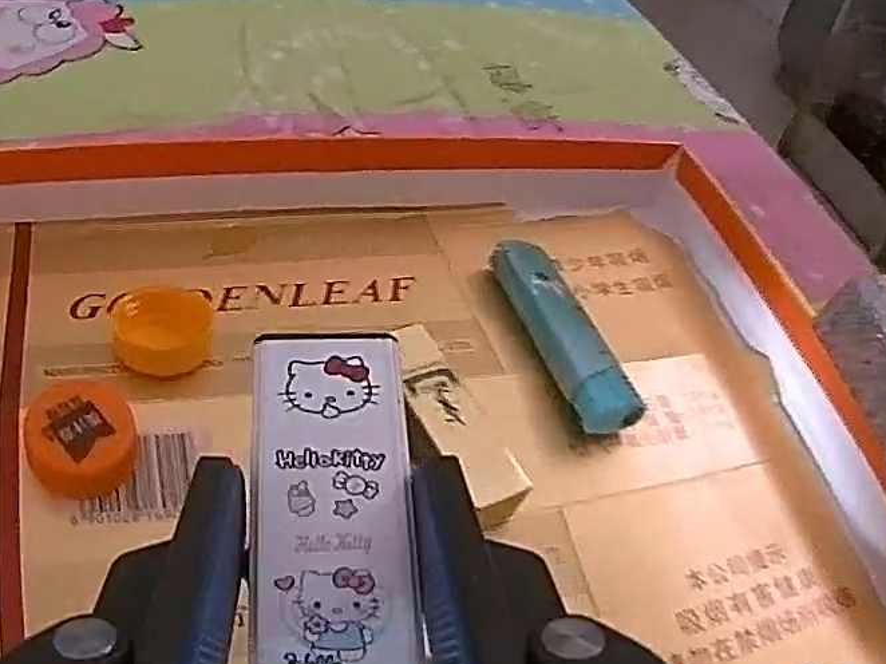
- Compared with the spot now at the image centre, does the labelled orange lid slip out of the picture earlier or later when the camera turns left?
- Later
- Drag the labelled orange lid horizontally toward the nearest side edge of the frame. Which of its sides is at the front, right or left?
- Left
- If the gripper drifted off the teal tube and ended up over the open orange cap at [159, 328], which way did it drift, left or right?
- Left
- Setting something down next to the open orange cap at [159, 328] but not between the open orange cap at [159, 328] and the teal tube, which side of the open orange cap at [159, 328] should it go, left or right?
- Left
